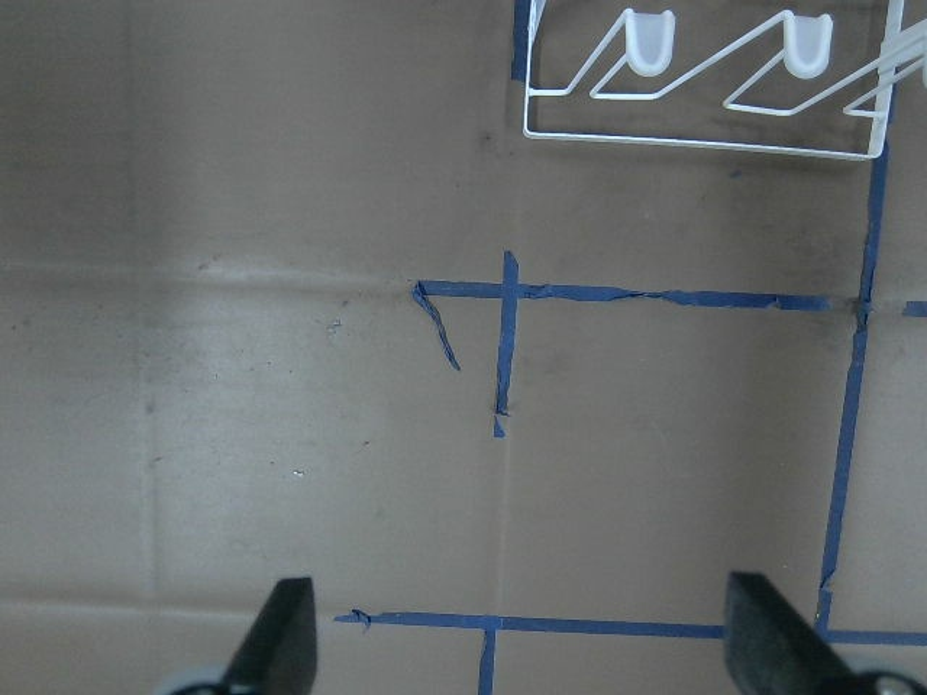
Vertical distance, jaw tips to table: 0.304 m
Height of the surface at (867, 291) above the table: 0.000 m
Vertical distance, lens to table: 0.454 m
